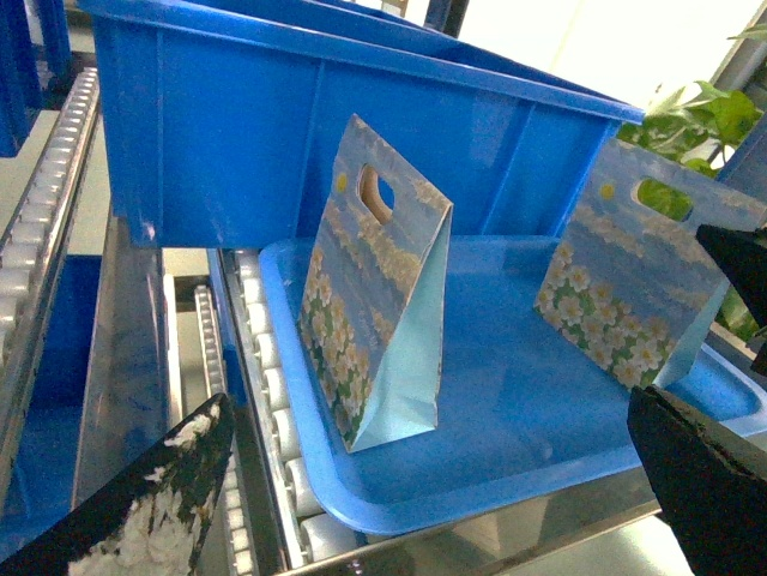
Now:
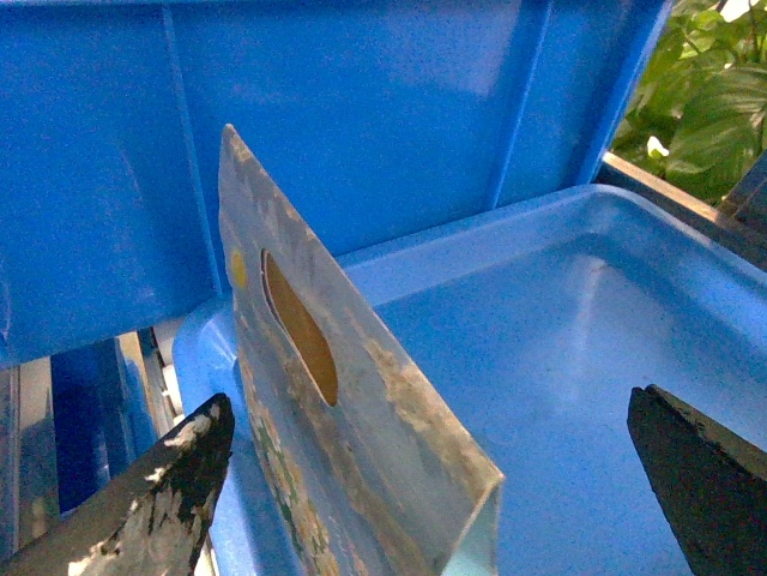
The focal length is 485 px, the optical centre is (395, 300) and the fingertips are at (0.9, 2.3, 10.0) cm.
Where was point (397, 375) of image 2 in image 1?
[422, 186]
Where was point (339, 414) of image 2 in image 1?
[390, 224]
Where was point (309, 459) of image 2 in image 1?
[355, 284]
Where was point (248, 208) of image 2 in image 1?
[360, 148]
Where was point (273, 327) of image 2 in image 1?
[358, 204]
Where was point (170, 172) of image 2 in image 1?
[292, 155]
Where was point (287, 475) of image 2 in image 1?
[327, 320]
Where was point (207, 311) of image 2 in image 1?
[283, 244]
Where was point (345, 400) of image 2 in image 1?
[396, 212]
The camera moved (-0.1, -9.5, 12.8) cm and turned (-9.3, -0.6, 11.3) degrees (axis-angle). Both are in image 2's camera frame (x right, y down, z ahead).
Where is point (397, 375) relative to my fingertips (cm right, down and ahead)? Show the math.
Match in image 1: (422, 186)
Lens distortion: small
Corrected for the turn = (422, 186) rotated by (9.3, 0.6, -11.3) degrees = (397, 95)
Shift in y = 95 - 375 = -280 px
Pixels from centre = 95 - 300 = -205 px
Depth = (focal length * move down - pixels from centre * move ahead) / shift = (485 * (-9.5) - (-205) * 12.8) / (-280) = (-4607.5 - (-2624)) / (-280) = -1983.5 / (-280) = 7.1 cm
Right of the camera = (x - centre x) * depth / focal length = (397 - 395) * 7.1 / 485 = 0.0 cm
Down from the camera = (y - centre y) * depth / focal length = (375 - 300) * 7.1 / 485 = 1.1 cm
From the fingertips = (right, down, depth) - fingertips = (0.0, 1.1, 7.1) - (0.9, 2.3, 10.0) = (-0.9, -1.2, -2.9) cm
Is that point where the fingertips would close? no
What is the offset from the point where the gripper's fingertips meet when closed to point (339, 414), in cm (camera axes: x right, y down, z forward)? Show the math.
Match in image 1: (390, 224)
Lens distortion: small
Corrected for the turn = (390, 224) rotated by (9.3, 0.6, -11.3) degrees = (372, 143)
Shift in y = 143 - 414 = -271 px
Pixels from centre = 143 - 300 = -157 px
Depth = (focal length * move down - pixels from centre * move ahead) / shift = (485 * (-9.5) - (-157) * 12.8) / (-271) = (-4607.5 - (-2009.6)) / (-271) = -2597.9 / (-271) = 9.6 cm
Right of the camera = (x - centre x) * depth / focal length = (339 - 395) * 9.6 / 485 = -1.1 cm
Down from the camera = (y - centre y) * depth / focal length = (414 - 300) * 9.6 / 485 = 2.3 cm
From the fingertips = (right, down, depth) - fingertips = (-1.1, 2.3, 9.6) - (0.9, 2.3, 10.0) = (-2.0, 0.0, -0.4) cm
Is that point where the fingertips would close? yes
